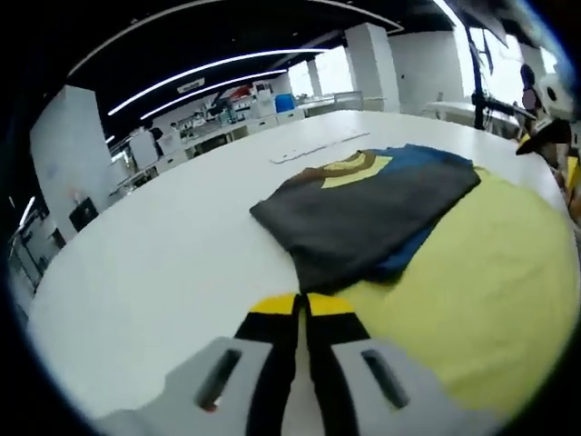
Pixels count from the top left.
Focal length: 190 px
Prompt: is the point at (308,246) further away than 8 cm from cam
Write 1 for yes and 0 for no.
Response: 1

Prompt: Let me know the depth of the point at (269,238). In cm, please. Just the number.
Response: 20.0

Prompt: How much distance separates the camera from the point at (311,193), in cm? Just the number.
Response: 24.6

